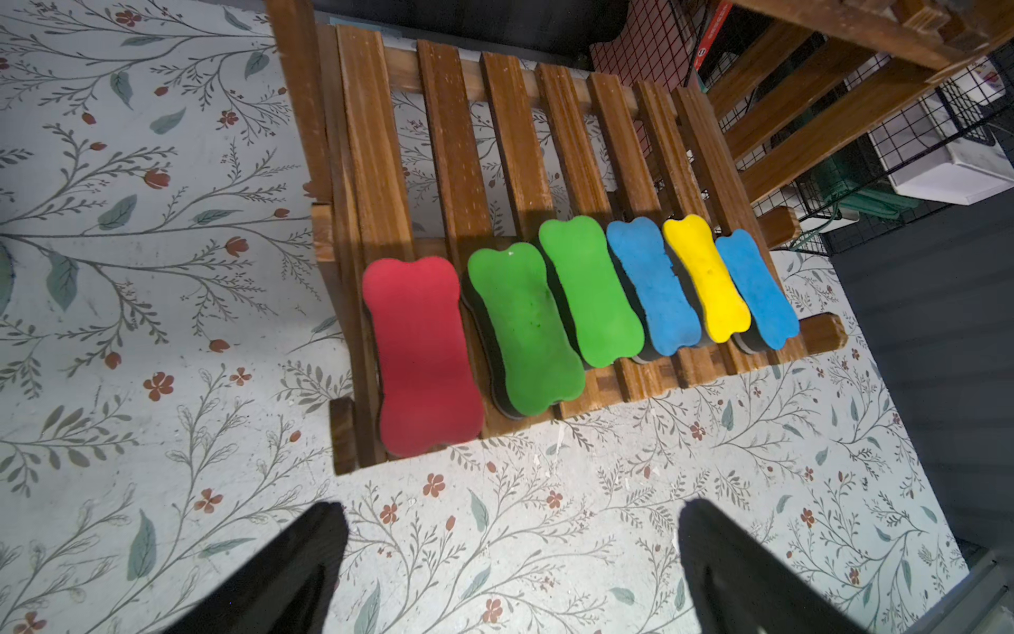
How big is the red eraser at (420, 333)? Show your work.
True size ≈ 6.5 cm
Edge pixels: (412, 263), (435, 445)
Size in the image = √((435 − 412)² + (445 − 263)²) = 183 px
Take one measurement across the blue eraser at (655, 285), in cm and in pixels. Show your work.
True size ≈ 6.5 cm
Edge pixels: (629, 222), (681, 346)
Size in the image = √((681 − 629)² + (346 − 222)²) = 134 px
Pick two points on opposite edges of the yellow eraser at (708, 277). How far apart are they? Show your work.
True size ≈ 6.5 cm
Edge pixels: (683, 219), (733, 333)
Size in the image = √((733 − 683)² + (333 − 219)²) = 124 px
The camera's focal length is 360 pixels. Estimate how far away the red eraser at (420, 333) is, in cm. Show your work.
Distance from the camera = focal length × true size / size in the image = 360 × 6.5 / 183 = 12.8 cm
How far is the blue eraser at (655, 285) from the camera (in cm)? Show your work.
Distance from the camera = focal length × true size / size in the image = 360 × 6.5 / 134 = 17.5 cm
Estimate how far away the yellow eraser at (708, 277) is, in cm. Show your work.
Distance from the camera = focal length × true size / size in the image = 360 × 6.5 / 124 = 18.9 cm
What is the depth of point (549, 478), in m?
0.307
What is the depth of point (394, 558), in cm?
25.4
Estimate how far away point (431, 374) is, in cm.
13.0
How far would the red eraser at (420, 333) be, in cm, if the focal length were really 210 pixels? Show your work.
Distance from the camera = focal length × true size / size in the image = 210 × 6.5 / 183 = 7.5 cm
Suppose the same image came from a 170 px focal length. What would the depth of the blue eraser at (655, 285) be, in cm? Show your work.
Distance from the camera = focal length × true size / size in the image = 170 × 6.5 / 134 = 8.2 cm
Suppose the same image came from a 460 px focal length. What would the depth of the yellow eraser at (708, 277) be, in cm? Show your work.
Distance from the camera = focal length × true size / size in the image = 460 × 6.5 / 124 = 24.1 cm
